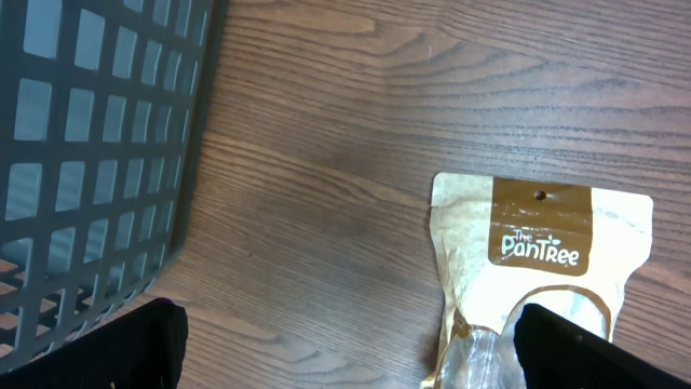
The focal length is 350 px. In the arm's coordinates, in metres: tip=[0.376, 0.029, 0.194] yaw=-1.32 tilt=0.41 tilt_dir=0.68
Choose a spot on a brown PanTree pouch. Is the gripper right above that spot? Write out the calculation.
Brown PanTree pouch: at (543, 243)
Going straight down, the gripper lands at: (389, 216)
Error right in the picture ≈ 0.110 m
Error up in the picture ≈ -0.013 m
Picture right, in the arm's axes = (cos(yaw), sin(yaw)) = (cos(-1.32), sin(-1.32)) = (0.248, -0.969)
Picture up, in the arm's axes = (-sin(yaw), cos(yaw)) = (0.969, 0.248)
Move = error right · picture right + error up · picture up = 0.110 · (0.248, -0.969) + (-0.013) · (0.969, 0.248) = (0.015, -0.110) m
Goal = tip + move = (0.376, 0.029) + (0.015, -0.110) = (0.391, -0.081) m
Length of the move = √(0.015² + (-0.110)²) = 0.111 m
Lined up (within 0.02 m)? 0.111 ≥ 0.02, so no
